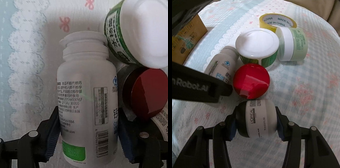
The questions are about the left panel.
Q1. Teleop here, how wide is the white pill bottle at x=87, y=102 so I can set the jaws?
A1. Approximately 0.046 meters.

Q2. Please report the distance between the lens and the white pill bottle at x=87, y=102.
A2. 0.087 meters.

